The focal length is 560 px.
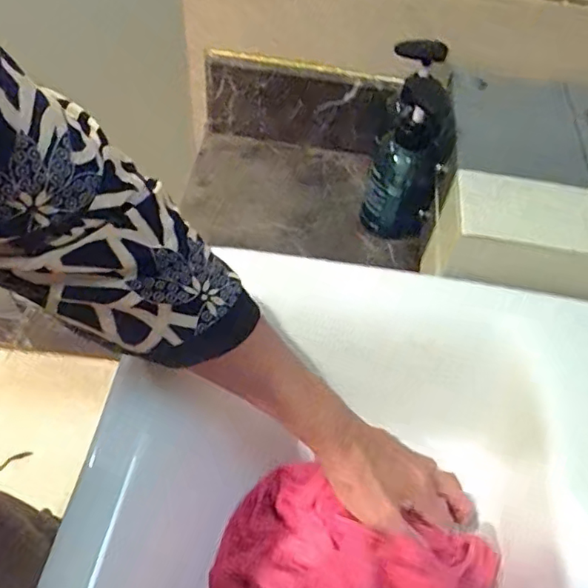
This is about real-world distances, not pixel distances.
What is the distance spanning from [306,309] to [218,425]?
13.3cm

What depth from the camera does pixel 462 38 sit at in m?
0.606

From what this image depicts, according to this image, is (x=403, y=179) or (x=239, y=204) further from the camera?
(x=239, y=204)

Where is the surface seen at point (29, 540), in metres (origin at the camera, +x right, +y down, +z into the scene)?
(-0.301, 0.282, 0.635)

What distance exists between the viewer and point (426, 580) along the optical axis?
0.319m

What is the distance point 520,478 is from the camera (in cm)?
43.3

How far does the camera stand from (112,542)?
0.376 m

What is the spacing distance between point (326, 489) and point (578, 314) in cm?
23.7

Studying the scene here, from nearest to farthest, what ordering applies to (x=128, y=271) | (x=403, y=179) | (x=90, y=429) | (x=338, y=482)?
1. (x=128, y=271)
2. (x=338, y=482)
3. (x=403, y=179)
4. (x=90, y=429)

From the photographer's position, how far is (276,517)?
396 millimetres

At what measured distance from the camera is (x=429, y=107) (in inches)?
19.58

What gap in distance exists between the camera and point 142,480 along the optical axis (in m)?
0.385

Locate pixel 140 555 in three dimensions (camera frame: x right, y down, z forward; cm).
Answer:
(-10.5, 17.8, 38.0)

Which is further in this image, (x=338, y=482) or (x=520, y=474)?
(x=520, y=474)

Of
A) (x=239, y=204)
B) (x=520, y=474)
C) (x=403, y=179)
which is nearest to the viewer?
(x=520, y=474)

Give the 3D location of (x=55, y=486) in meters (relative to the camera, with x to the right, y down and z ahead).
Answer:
(-0.479, 0.387, 1.119)

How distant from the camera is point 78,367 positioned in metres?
1.299

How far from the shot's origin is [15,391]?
1.259 metres

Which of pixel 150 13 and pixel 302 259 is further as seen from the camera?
pixel 150 13

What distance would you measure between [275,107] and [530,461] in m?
0.471

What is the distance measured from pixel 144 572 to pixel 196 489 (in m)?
0.063

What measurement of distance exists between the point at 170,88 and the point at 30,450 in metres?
0.853

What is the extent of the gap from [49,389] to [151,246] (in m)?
1.107
